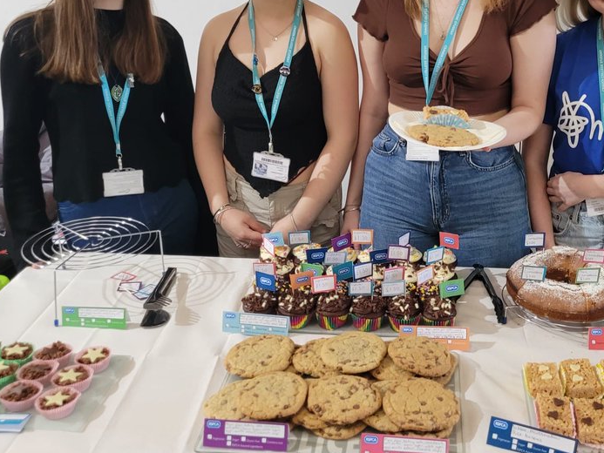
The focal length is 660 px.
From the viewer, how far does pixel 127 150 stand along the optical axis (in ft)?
7.36

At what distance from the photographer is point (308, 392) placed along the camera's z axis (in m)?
1.38

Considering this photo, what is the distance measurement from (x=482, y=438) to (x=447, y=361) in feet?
0.63

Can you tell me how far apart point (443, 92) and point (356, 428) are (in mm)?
996

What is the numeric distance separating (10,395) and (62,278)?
1.71 ft

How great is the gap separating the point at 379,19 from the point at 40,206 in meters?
1.32

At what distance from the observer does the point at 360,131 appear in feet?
7.08

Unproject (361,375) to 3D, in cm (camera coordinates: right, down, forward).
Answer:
(13, 31, 143)

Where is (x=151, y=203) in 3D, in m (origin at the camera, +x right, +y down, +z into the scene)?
(-0.50, -0.08, 2.32)

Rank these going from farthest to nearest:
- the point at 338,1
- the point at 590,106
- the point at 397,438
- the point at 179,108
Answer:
the point at 338,1
the point at 179,108
the point at 590,106
the point at 397,438

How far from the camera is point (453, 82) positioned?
185 centimetres

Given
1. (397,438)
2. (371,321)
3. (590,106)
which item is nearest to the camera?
(397,438)

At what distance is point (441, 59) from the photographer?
182 cm

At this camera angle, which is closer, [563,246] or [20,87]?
[563,246]

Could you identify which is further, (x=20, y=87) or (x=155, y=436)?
(x=20, y=87)

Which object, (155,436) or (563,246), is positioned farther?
(563,246)

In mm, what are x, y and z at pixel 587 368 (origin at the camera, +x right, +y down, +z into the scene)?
(605, 301, 1370)

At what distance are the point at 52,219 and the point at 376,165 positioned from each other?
156 cm

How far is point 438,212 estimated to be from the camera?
190 cm

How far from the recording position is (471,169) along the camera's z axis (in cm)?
185

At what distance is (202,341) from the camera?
5.33 ft

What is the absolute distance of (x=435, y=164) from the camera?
183cm

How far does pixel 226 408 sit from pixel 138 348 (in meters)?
0.36
